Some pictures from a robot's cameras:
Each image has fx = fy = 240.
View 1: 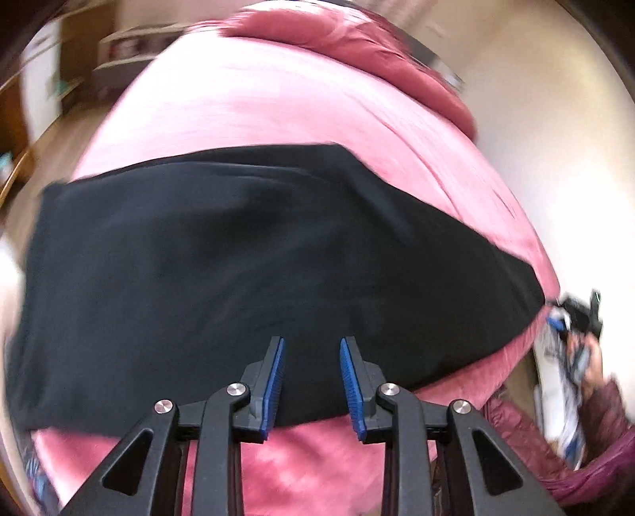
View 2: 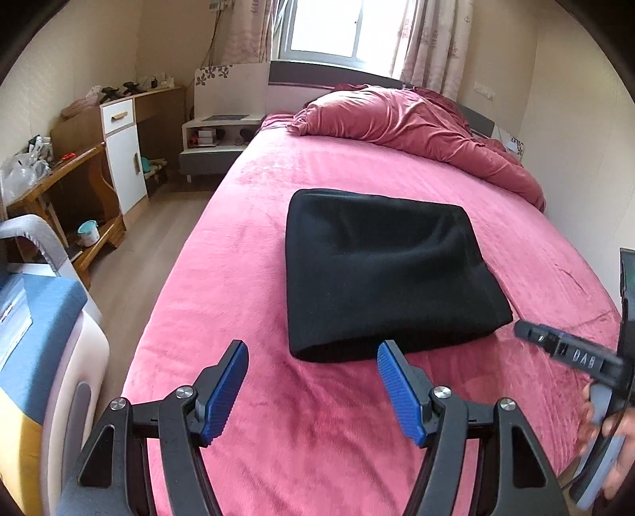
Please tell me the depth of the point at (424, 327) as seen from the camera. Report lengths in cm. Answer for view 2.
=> Roughly 20.5 centimetres
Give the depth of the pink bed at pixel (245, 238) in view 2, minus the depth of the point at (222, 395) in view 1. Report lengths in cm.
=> 27.9 centimetres
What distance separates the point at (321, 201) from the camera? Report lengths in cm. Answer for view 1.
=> Roughly 20.9 centimetres
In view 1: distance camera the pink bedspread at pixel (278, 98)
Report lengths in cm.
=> Roughly 30.0 centimetres
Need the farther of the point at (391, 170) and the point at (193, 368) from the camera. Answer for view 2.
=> The point at (391, 170)
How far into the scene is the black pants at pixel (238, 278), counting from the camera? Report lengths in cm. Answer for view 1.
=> Roughly 14.8 centimetres
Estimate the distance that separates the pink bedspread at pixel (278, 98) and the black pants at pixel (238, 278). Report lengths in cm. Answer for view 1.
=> Roughly 31.6 centimetres
